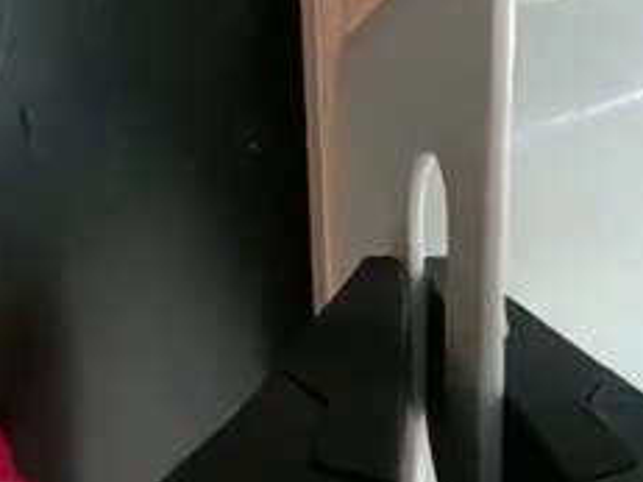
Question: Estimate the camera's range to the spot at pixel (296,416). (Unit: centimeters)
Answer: About 7.0 cm

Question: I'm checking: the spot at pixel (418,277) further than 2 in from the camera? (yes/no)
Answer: Yes

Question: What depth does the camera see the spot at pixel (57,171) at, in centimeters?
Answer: About 21.2 cm

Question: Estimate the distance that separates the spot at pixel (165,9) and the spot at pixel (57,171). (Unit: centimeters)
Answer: About 4.6 cm

